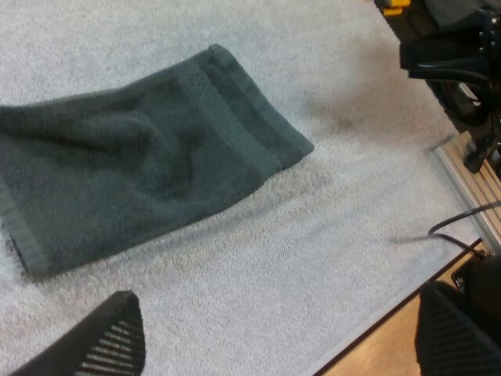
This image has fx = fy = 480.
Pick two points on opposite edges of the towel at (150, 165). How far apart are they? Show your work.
True size ≈ 14.1 cm
Edges: (124, 87), (173, 230)
Apparent size = √((173 − 124)² + (230 − 87)²) = 151 px
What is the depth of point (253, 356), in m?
0.399
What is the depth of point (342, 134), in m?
0.551
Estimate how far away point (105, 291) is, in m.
0.364
